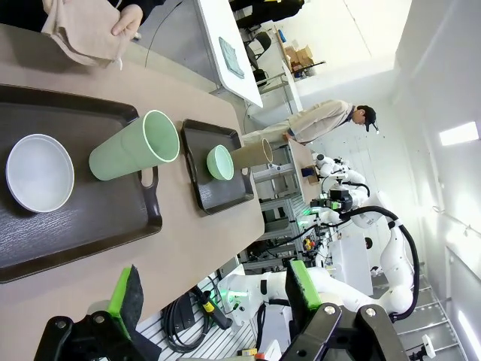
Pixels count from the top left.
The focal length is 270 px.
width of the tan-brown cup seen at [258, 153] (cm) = 6.8
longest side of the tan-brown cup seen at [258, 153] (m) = 0.140
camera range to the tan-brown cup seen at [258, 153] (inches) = 35.2
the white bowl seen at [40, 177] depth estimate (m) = 0.351
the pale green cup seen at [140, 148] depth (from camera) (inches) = 15.3
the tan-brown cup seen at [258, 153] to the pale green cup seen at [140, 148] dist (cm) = 55.2
